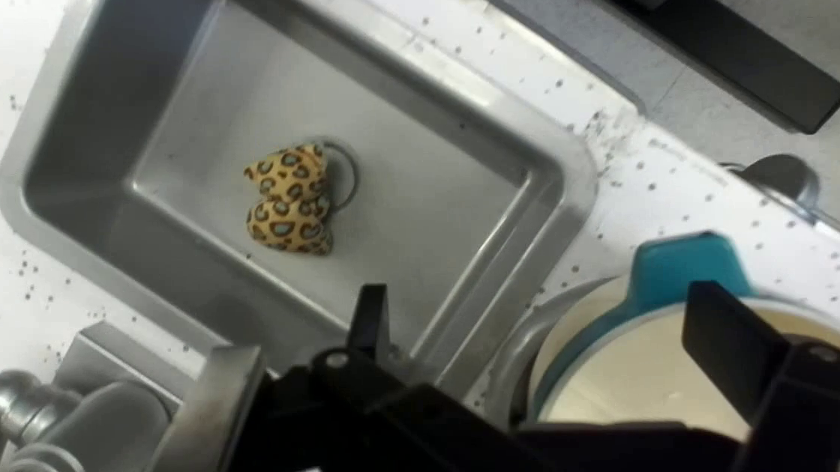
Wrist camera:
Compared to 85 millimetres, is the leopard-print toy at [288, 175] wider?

No.

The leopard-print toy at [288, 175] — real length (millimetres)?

Approx. 58 millimetres.

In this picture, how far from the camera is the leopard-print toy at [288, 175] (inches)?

Approx. 12 inches.

